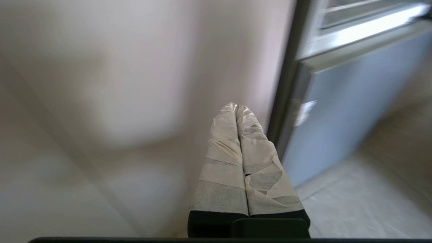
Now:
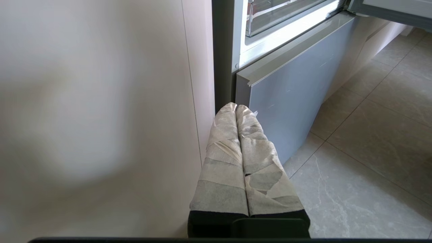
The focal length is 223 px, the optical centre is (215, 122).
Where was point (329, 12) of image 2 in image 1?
[411, 18]
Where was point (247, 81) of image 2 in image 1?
[309, 69]
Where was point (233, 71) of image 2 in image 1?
[296, 58]
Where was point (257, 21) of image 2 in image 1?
[332, 15]
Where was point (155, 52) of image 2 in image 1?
[239, 27]
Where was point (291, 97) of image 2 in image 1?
[349, 97]
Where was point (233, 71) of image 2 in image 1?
[296, 59]
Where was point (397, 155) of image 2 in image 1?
out of view
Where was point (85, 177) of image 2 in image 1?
[160, 123]
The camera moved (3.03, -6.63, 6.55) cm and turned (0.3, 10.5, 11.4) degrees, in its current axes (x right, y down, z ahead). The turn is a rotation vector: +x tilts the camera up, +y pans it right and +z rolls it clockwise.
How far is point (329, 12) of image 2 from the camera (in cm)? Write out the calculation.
In image 1: (411, 18)
Lens distortion: small
With the camera's turn undone = (411, 18) rotated by (-0.3, -10.5, -11.4) degrees = (328, 3)
Disparity in y = 3 − 12 = -9 px, too small to triangulate
Depth by eye ≈ 73.0 cm
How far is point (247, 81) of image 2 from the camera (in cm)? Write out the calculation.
In image 1: (309, 69)
Lens distortion: small
With the camera's turn undone = (309, 69) rotated by (-0.3, -10.5, -11.4) degrees = (253, 60)
Disparity in y = 60 − 81 = -21 px
Pixels from centre = 60 − 122 = -62 px
Depth = (focal length × move down − pixels from centre × move ahead) / disparity = (223 × (-6.63) − (-62) × 6.55) / (-21) = (-1478.49 − (-406.1)) / (-21) = -1072.39 / (-21) = 51.1 cm
